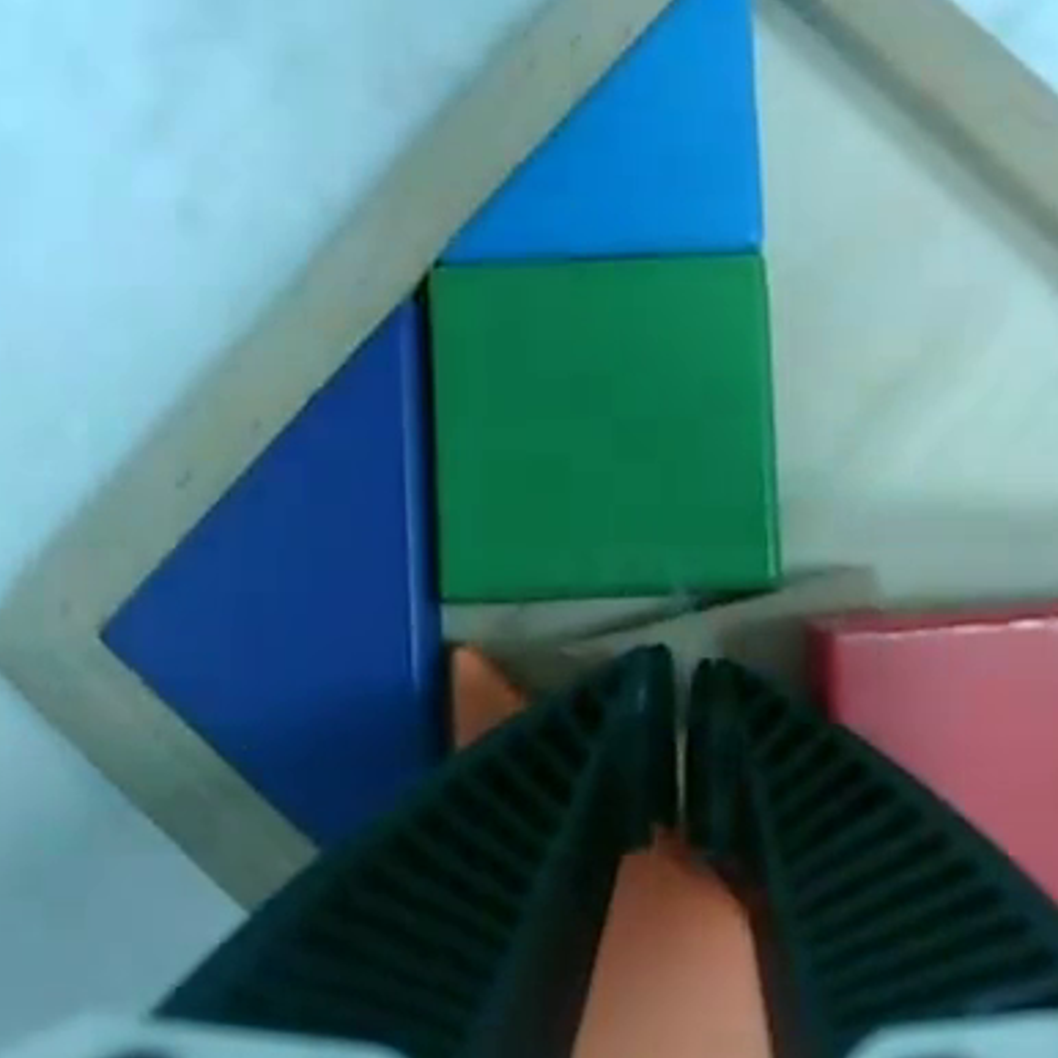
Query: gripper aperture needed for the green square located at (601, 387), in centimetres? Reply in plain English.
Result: It measures about 3.8 centimetres.
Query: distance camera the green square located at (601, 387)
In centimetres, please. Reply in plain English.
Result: The camera is 14.2 centimetres from the green square located at (601, 387).
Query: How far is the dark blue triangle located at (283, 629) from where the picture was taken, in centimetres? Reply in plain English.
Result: Maybe 14.4 centimetres.
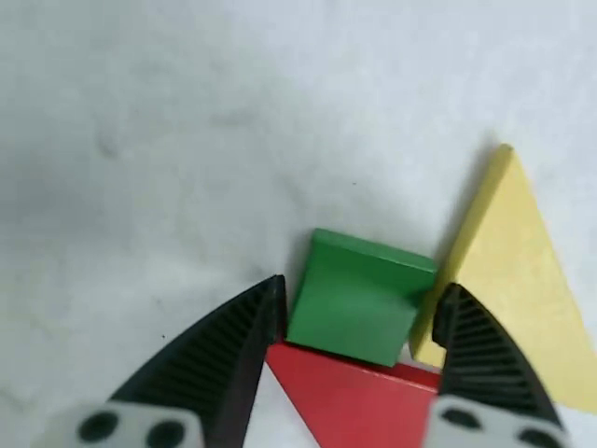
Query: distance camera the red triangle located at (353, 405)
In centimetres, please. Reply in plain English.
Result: The camera is 13.6 centimetres from the red triangle located at (353, 405).
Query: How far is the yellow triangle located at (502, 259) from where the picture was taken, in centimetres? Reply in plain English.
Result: Maybe 11.8 centimetres.
